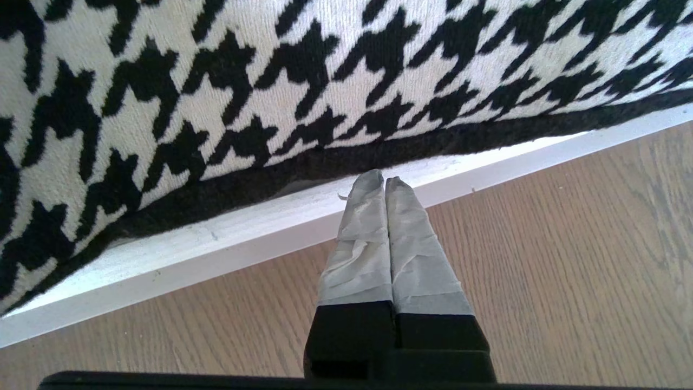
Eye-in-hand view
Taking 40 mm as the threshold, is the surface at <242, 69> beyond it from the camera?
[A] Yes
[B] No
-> A
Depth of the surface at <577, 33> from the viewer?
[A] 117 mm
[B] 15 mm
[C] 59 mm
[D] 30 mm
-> A
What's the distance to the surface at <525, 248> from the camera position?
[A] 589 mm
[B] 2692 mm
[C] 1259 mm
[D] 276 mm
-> D
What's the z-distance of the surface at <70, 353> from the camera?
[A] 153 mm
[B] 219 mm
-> B
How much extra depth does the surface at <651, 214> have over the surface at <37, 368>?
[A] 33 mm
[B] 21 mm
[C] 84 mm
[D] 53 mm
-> C
